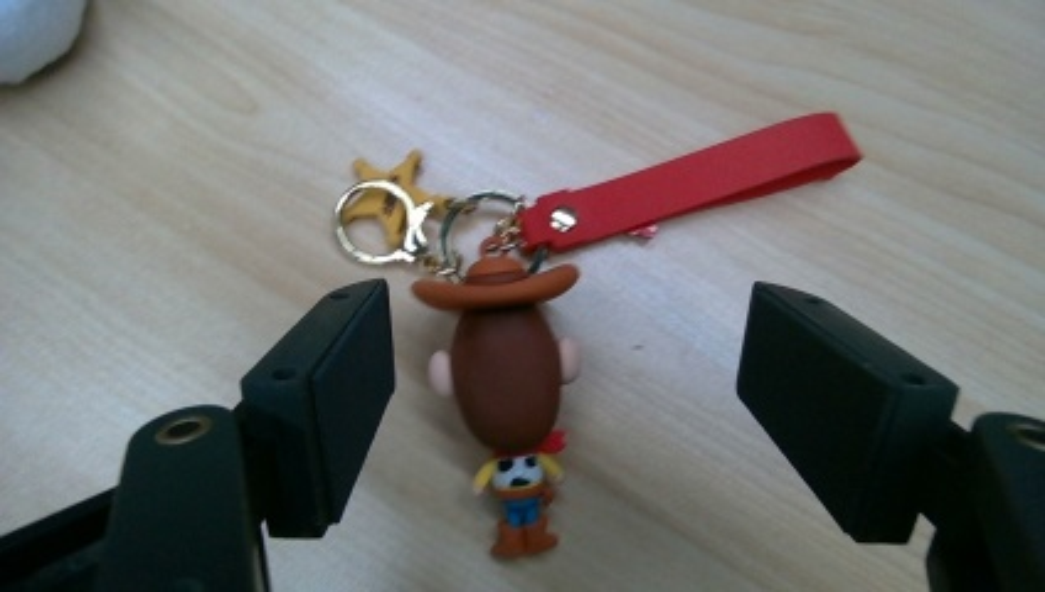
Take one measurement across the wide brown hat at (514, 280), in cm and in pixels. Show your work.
Actual size ≈ 3.8 cm
Edge pixels: (412, 288), (577, 276)
Size in the image = √((577 − 412)² + (288 − 276)²) = 165 px
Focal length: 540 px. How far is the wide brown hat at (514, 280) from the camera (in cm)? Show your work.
Distance = focal length × actual size ÷ size in the image = 540 × 3.8 ÷ 165 = 12.4 cm
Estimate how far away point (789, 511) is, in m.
0.14
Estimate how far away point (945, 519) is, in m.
0.07
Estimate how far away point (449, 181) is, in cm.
16.0
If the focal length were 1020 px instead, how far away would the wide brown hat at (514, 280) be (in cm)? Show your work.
Distance = focal length × actual size ÷ size in the image = 1020 × 3.8 ÷ 165 = 23.5 cm
